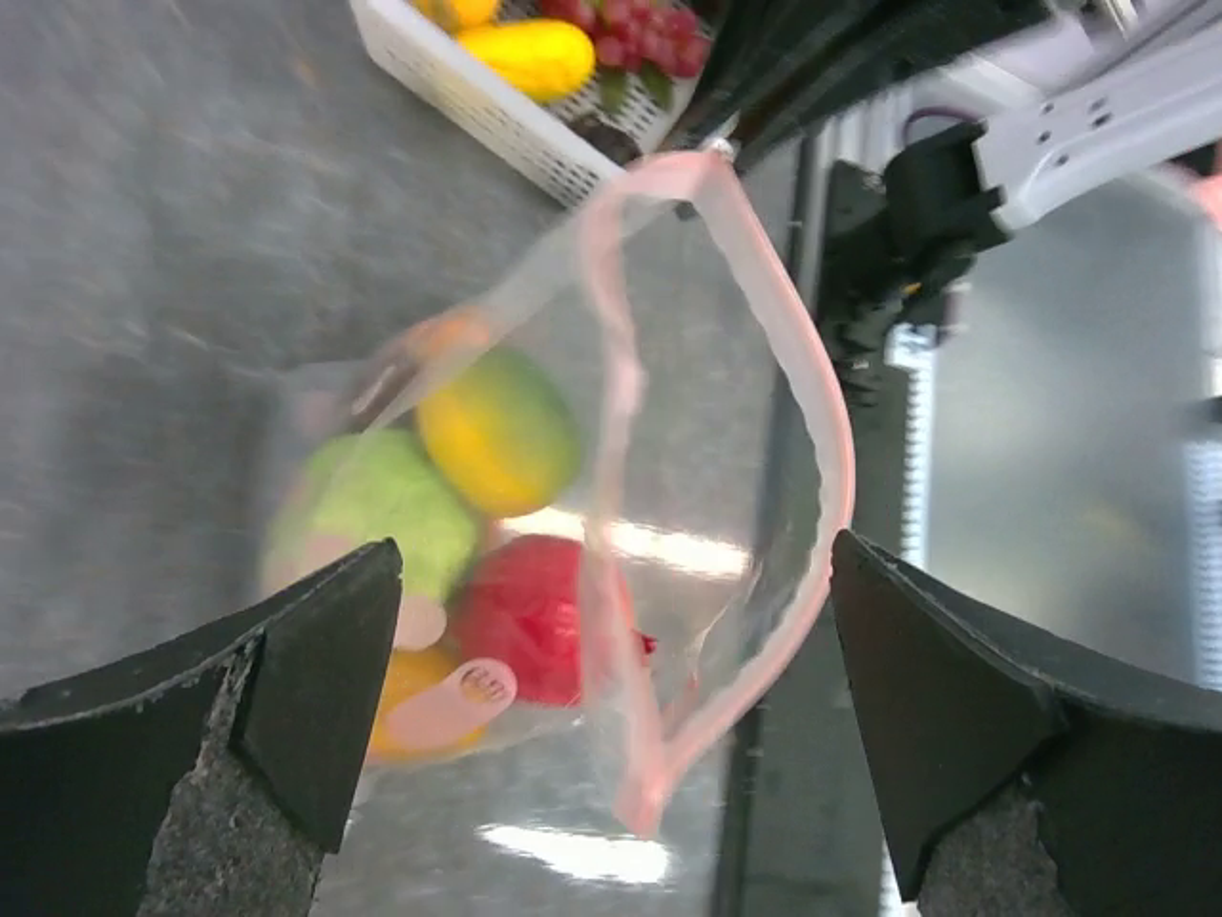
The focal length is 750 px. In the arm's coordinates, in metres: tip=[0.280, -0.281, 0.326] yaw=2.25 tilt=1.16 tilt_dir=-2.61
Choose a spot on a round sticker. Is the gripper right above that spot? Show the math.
Round sticker: pixel (478, 682)
Where the gripper would land: (480, 607)
Error right in the image: about 0.000 m
Error up in the image: about -0.030 m
Image right, in the arm's axes = (cos(yaw), sin(yaw)) = (cos(2.25), sin(2.25)) = (-0.628, 0.778)
Image up, in the arm's axes = (-sin(yaw), cos(yaw)) = (-0.778, -0.628)
Move = error right * image right + error up * image up = 0.000 * (-0.628, 0.778) + (-0.030) * (-0.778, -0.628) = (0.023, 0.019) m
Target = tip + move = (0.280, -0.281) + (0.023, 0.019) = (0.303, -0.262) m
Distance to move = sqrt(0.023^2 + 0.019^2) = 0.030 m
Lined up (within 0.02 m)? 0.030 >= 0.02, so no
